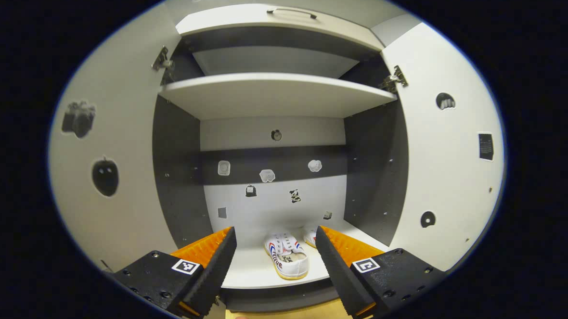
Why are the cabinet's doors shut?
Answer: They aren't shut; the doors are standing open.
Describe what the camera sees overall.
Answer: A wide, rounded view looks into an open cabinet with white and dark grey surfaces and small stickers or patches on its back and doors. Pale footwear rests at the bottom, and an upper shelf looks empty. Two black and orange gripper fingers with square markers reach in from below.
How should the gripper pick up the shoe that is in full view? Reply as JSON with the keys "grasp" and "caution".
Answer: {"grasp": "close the two fingers gently on opposite sides of the shoe", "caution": "avoid squeezing hard enough to crush it or bumping the cabinet walls"}
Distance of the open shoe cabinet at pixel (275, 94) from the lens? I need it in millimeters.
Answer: That's 285 millimetres.
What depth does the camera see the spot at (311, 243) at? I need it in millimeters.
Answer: Around 396 millimetres.
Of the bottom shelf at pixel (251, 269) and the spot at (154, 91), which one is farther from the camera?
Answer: The bottom shelf at pixel (251, 269) lies farther out.
